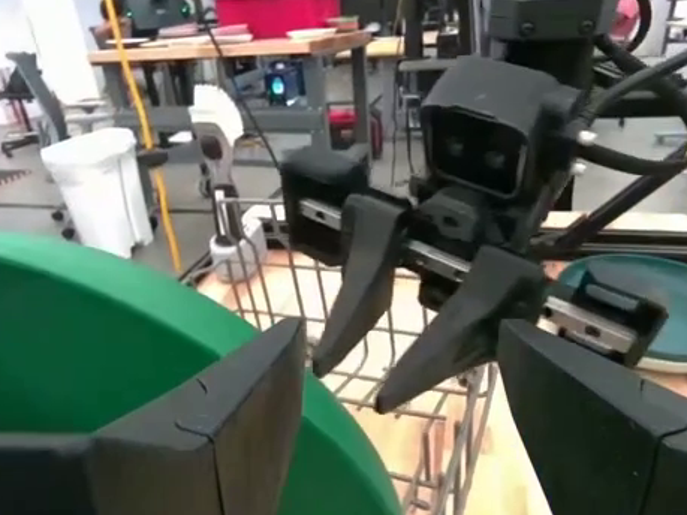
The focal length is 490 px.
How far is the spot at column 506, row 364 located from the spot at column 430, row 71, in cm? 107.9
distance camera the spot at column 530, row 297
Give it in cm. 19.1
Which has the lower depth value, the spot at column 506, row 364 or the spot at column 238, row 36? spot at column 506, row 364
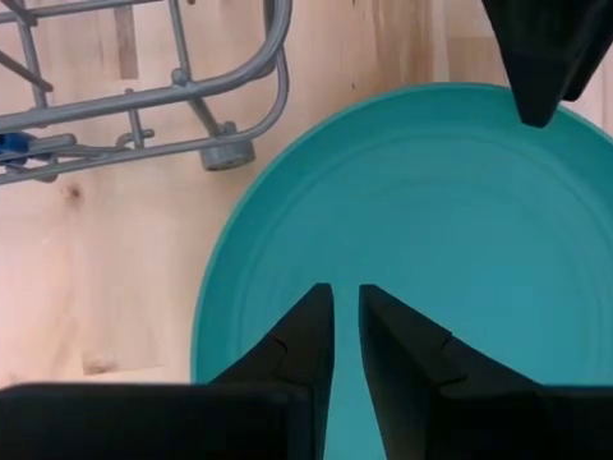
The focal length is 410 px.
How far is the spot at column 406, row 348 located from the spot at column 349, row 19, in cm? 22.0
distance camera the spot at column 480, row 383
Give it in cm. 5.8
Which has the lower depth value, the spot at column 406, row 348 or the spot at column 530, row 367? spot at column 406, row 348
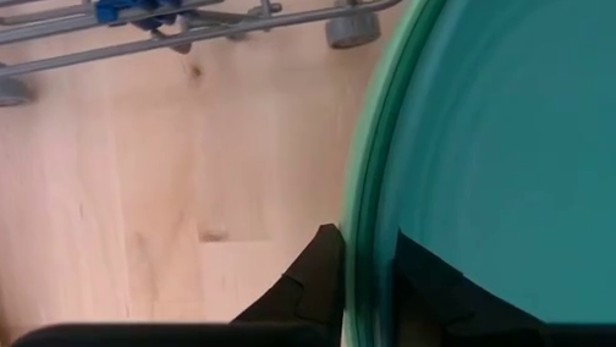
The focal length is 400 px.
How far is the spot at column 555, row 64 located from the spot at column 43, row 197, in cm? 26.6
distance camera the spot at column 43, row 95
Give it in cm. 23.2
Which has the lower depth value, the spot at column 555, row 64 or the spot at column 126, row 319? spot at column 555, row 64
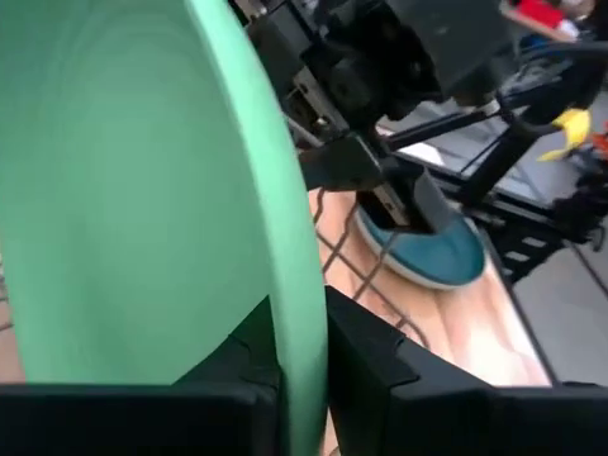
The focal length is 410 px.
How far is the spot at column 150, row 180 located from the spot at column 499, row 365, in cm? 49.9
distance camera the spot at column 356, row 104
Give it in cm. 20.1
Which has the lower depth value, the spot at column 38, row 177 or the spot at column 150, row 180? spot at column 150, row 180
